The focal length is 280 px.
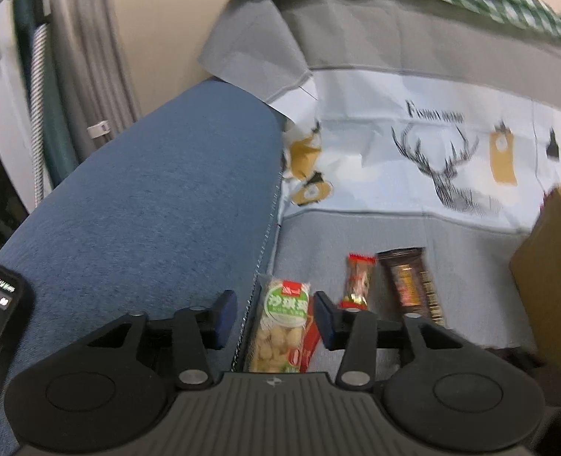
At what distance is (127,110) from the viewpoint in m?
0.660

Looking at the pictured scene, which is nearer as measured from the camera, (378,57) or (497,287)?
(497,287)

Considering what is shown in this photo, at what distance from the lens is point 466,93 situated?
37.9cm

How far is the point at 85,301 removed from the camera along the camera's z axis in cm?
10.2

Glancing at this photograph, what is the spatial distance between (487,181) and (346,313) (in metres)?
0.473

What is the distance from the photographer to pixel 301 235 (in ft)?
1.133

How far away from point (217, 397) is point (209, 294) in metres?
0.110

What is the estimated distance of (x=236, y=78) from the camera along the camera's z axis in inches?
14.88

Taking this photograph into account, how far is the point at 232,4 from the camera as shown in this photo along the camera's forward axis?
351 mm

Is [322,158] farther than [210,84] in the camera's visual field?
Yes

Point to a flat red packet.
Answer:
(309, 338)

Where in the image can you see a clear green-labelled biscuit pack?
(281,327)

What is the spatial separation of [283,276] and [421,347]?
24.0cm

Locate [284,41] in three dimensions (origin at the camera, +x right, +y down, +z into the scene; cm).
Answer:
(0.7, -29.3, 36.2)

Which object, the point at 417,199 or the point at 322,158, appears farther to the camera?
the point at 322,158

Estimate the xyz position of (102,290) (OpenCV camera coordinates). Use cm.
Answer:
(-8.5, 3.0, 11.0)

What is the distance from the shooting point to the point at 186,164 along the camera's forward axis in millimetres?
201

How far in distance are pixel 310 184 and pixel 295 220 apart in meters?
0.082

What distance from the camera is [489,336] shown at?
0.211 meters

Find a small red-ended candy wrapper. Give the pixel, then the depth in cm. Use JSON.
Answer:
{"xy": [358, 283], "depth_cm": 27.4}
